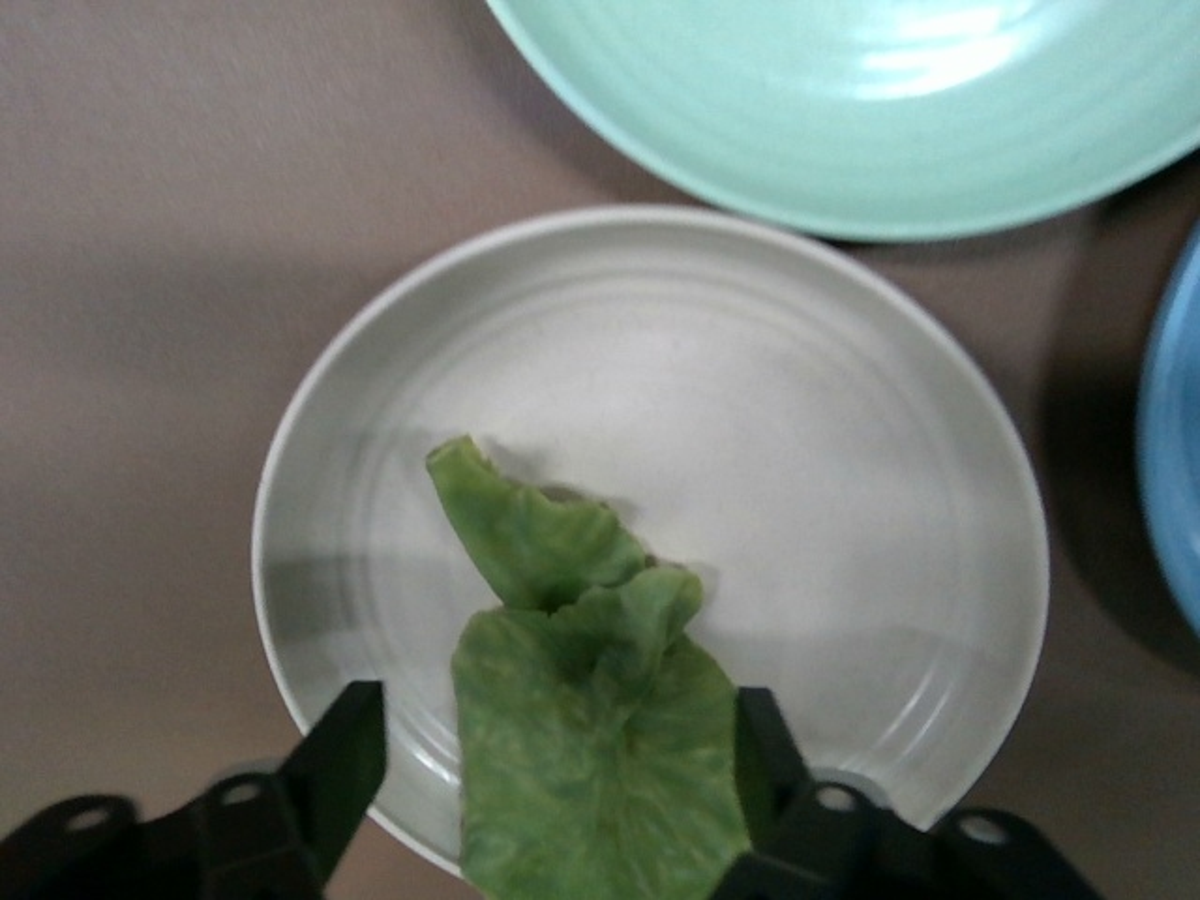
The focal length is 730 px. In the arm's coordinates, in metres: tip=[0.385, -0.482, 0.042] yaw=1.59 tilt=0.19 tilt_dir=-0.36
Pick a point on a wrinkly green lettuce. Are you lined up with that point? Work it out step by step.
Wrinkly green lettuce: pixel (584, 713)
Spot straight below the gripper: (571, 677)
Offset right in the picture ~ 0.004 m
Offset up in the picture ~ -0.008 m
Picture right, in the arm's axes = (cos(yaw), sin(yaw)) = (cos(1.59), sin(1.59)) = (-0.019, 1.000)
Picture up, in the arm's axes = (-sin(yaw), cos(yaw)) = (-1.000, -0.019)
Move = offset right * picture right + offset up * picture up = 0.004 * (-0.019, 1.000) + (-0.008) * (-1.000, -0.019) = (0.008, 0.004) m
Target = tip + move = (0.385, -0.482) + (0.008, 0.004) = (0.393, -0.478) m
Distance to move = sqrt(0.008**2 + 0.004**2) = 0.009 m
Lined up (within 0.02 m)? 0.009 < 0.02, so yes
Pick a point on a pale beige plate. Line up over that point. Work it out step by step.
Pale beige plate: pixel (807, 432)
Spot straight below the gripper: (571, 677)
Offset right in the picture ~ 0.060 m
Offset up in the picture ~ 0.061 m
Picture right, in the arm's axes = (cos(yaw), sin(yaw)) = (cos(1.59), sin(1.59)) = (-0.019, 1.000)
Picture up, in the arm's axes = (-sin(yaw), cos(yaw)) = (-1.000, -0.019)
Move = offset right * picture right + offset up * picture up = 0.060 * (-0.019, 1.000) + 0.061 * (-1.000, -0.019) = (-0.062, 0.059) m
Target = tip + move = (0.385, -0.482) + (-0.062, 0.059) = (0.323, -0.423) m
Distance to move = sqrt((-0.062)**2 + 0.059**2) = 0.086 m
Lined up already (within 0.02 m)? 0.086 >= 0.02, so no
